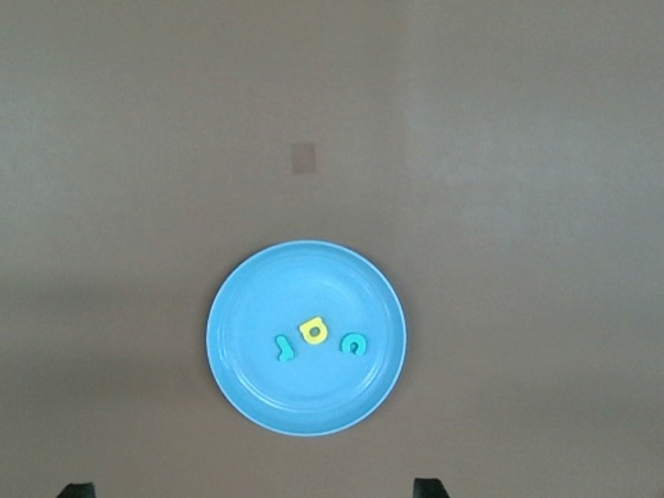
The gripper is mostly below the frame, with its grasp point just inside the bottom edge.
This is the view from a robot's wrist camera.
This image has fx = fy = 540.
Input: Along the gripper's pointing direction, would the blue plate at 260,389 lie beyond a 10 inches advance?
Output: yes
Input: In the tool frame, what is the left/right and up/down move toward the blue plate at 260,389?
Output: left 0.9 inches and down 2.9 inches
